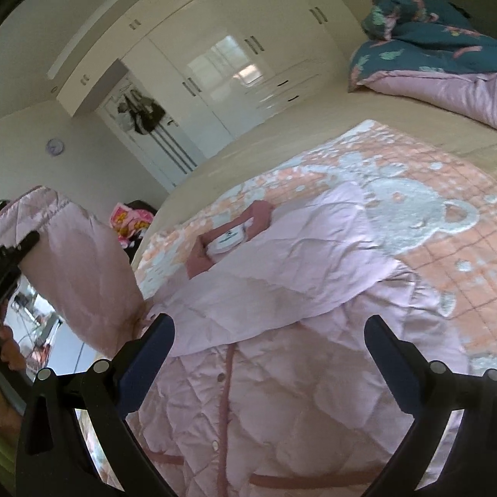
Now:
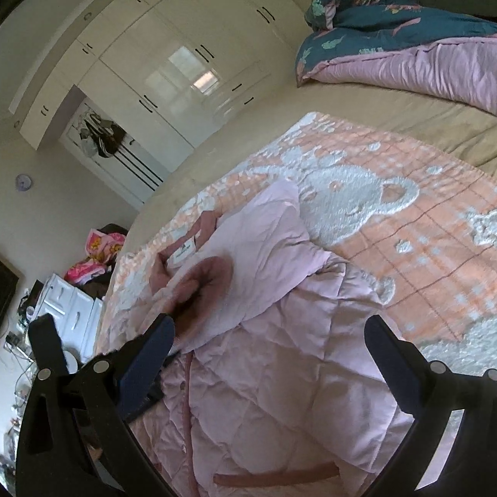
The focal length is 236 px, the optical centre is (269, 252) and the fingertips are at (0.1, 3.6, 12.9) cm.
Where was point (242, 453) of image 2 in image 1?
[290, 453]
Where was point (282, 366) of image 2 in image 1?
[346, 368]
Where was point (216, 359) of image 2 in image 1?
[268, 354]
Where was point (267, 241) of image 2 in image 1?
[339, 241]
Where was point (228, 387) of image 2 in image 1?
[279, 384]
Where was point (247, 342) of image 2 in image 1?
[308, 340]
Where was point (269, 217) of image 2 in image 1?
[341, 218]
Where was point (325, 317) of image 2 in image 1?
[396, 323]
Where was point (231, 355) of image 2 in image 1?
[287, 351]
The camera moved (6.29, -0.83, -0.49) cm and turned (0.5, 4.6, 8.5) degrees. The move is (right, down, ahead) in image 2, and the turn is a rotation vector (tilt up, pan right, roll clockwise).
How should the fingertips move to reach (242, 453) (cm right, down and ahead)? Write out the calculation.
In image 1: (290, 453)
Lens distortion: too large to triangulate
Estimated depth ≈ 16.9 cm
Right of the camera ≈ -2.7 cm
Down from the camera ≈ 20.0 cm
Offset = (right, down, depth) − fingertips = (-2.7, 20.0, 16.9) − (0.1, 3.6, 12.9) = (-2.8, 16.4, 4.0) cm
Between the fingers? no
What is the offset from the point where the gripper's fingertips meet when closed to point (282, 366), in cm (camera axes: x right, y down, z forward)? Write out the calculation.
In image 1: (346, 368)
Lens distortion: too large to triangulate
Estimated depth ≈ 21.3 cm
Right of the camera ≈ 1.2 cm
Down from the camera ≈ 11.3 cm
Offset = (right, down, depth) − fingertips = (1.2, 11.3, 21.3) − (0.1, 3.6, 12.9) = (1.1, 7.7, 8.4) cm
Between the fingers? no
